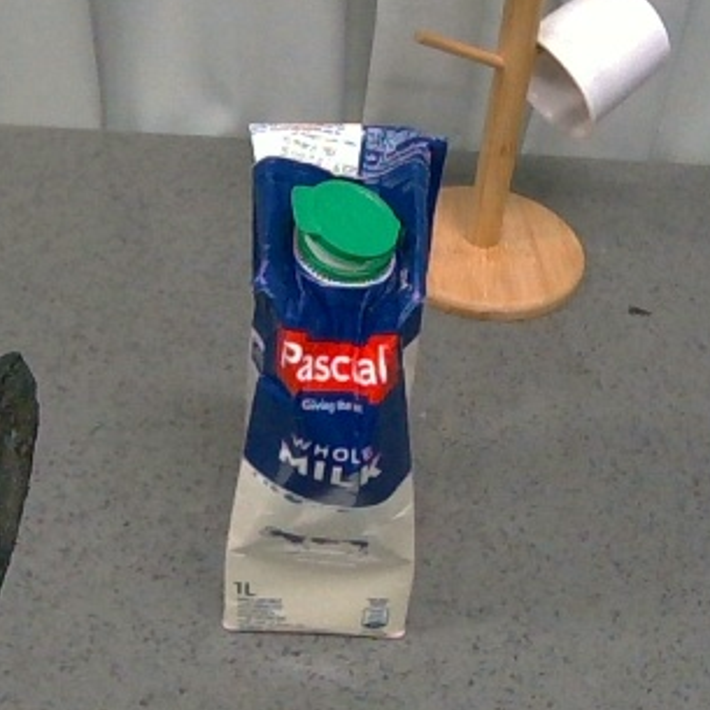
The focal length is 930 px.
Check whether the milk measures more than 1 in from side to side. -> Yep.
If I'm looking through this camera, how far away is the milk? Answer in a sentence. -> It's about 11.1 in away.
